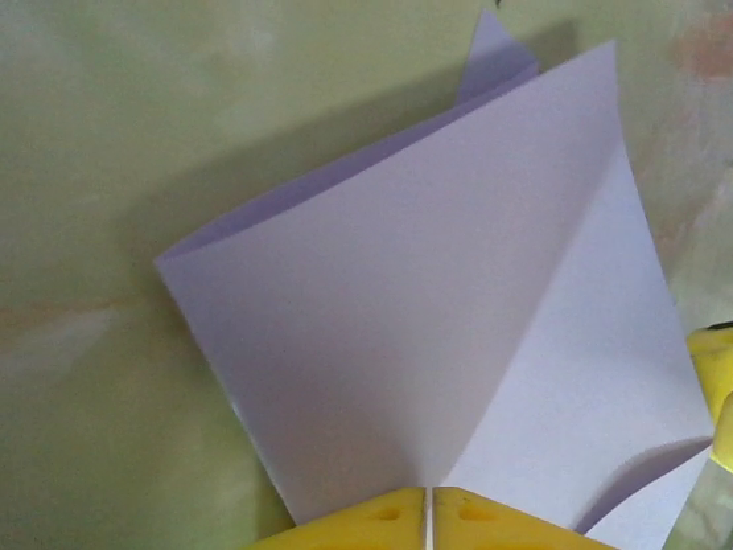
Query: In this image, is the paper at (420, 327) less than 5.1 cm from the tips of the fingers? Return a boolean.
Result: true
